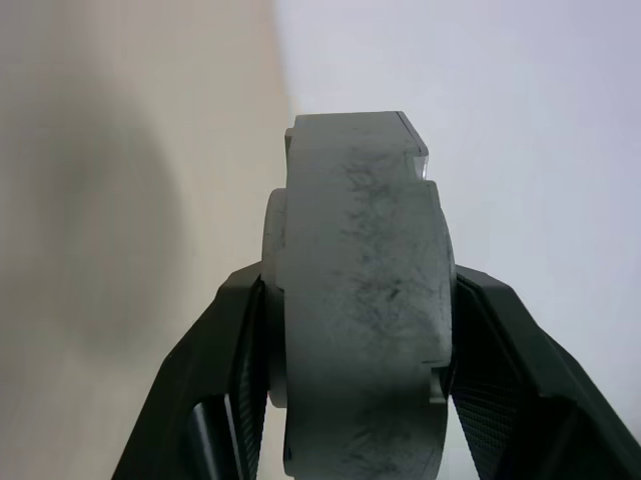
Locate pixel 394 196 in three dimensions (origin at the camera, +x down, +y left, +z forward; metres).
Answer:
(-0.009, -0.014, 0.078)

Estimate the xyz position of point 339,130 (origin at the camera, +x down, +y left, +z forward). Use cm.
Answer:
(-2.8, -0.5, 9.8)

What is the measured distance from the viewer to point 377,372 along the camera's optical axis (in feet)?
0.221

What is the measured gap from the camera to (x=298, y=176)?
8.2cm

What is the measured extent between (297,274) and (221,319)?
1.5 cm

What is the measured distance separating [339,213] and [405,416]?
39 millimetres

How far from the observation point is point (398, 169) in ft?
0.268

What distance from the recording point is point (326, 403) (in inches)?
2.70

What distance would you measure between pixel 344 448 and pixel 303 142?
0.209 ft

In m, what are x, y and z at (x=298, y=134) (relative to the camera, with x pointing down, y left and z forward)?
(-0.026, 0.005, 0.095)

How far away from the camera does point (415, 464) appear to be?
0.238 ft

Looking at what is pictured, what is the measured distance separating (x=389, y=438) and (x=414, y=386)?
0.037 ft

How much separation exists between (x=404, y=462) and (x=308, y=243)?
0.044 metres

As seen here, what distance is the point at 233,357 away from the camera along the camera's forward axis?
62mm

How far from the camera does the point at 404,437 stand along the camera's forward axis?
0.230 feet

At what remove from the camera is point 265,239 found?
0.268 feet

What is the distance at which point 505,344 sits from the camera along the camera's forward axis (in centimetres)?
6.4
